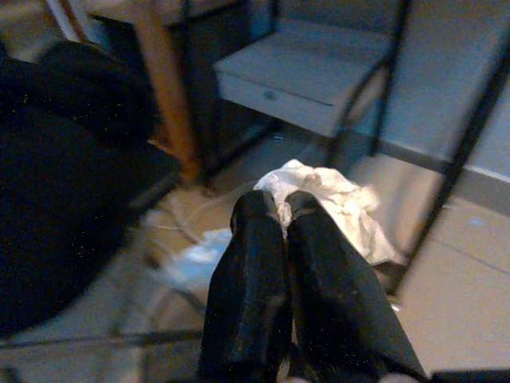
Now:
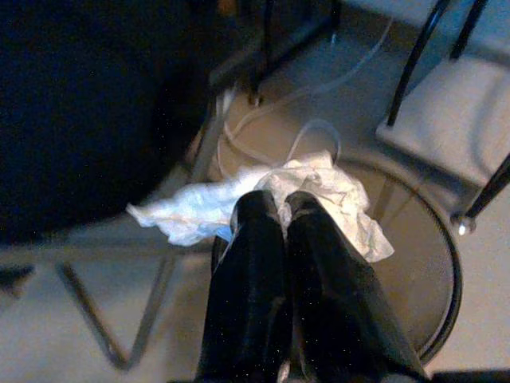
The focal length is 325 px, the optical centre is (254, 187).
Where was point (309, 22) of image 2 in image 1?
[255, 125]
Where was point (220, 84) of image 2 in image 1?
[142, 206]
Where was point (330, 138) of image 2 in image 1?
hidden
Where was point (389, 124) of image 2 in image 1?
hidden
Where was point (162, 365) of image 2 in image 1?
out of view
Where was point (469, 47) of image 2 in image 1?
[382, 148]
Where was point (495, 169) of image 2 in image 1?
[409, 250]
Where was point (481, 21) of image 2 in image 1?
[387, 127]
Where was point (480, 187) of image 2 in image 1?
[399, 266]
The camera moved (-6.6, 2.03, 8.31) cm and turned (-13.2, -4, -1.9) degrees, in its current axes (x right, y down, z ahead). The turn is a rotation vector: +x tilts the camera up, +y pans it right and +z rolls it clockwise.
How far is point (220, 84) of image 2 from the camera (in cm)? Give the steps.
Match in image 1: (142, 206)
Lens distortion: small
Corrected for the turn = (142, 206) rotated by (13.2, 4, 1.9) degrees = (166, 128)
Parallax in x = 166 - 220 = -54 px
Pixels from centre = 166 - 254 = -88 px
Depth = (focal length * move right - pixels from centre * move ahead) / parallax = (325 * (-6.6) - (-88) * 8.31) / (-54) = (-2145 - (-731.28)) / (-54) = -1413.72 / (-54) = 26.2 cm
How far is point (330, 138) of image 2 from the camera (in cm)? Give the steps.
Match in image 1: hidden, so can't triangulate
Estimated depth ≈ 76.9 cm
